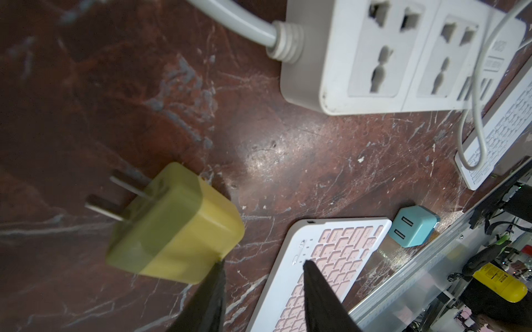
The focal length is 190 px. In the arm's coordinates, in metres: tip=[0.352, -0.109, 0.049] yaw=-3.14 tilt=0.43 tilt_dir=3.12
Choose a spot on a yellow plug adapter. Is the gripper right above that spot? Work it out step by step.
Yellow plug adapter: pixel (175, 227)
Spot straight below the gripper: (241, 221)
Error right in the image ≈ -0.035 m
Error up in the image ≈ 0.033 m (as if seen from straight overhead; perspective puts the point's pixel below the landing spot)
Image right, in the arm's axes = (cos(yaw), sin(yaw)) = (cos(-3.14), sin(-3.14)) = (-1.000, -0.002)
Image up, in the arm's axes = (-sin(yaw), cos(yaw)) = (0.002, -1.000)
Move = error right · image right + error up · image up = -0.035 · (-1.000, -0.002) + 0.033 · (0.002, -1.000) = (0.035, -0.033) m
New position = tip + move = (0.352, -0.109) + (0.035, -0.033) = (0.387, -0.142) m
Length of the move = √(0.035² + (-0.033)²) = 0.048 m
Lined up (within 0.02 m)? 0.048 ≥ 0.02, so no
